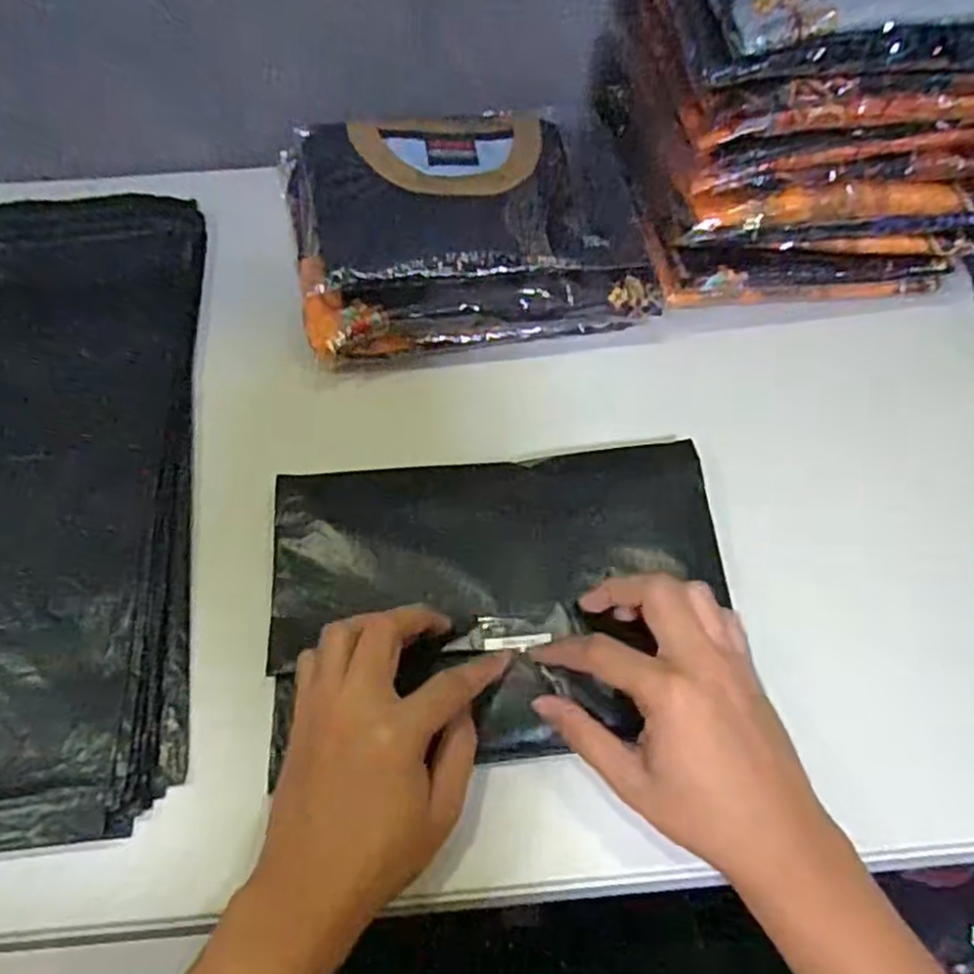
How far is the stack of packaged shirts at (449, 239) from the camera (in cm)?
56.0
